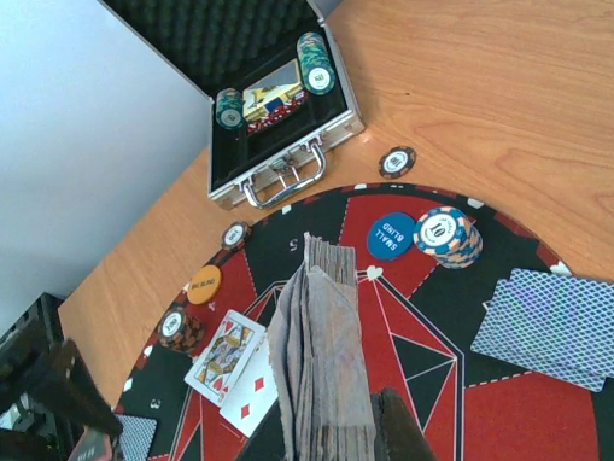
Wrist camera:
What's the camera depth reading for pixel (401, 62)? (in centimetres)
~56.3 cm
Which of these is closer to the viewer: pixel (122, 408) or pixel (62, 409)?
Pixel (62, 409)
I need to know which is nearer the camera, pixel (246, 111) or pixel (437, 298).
Pixel (437, 298)
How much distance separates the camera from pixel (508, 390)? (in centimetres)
~30.5 cm
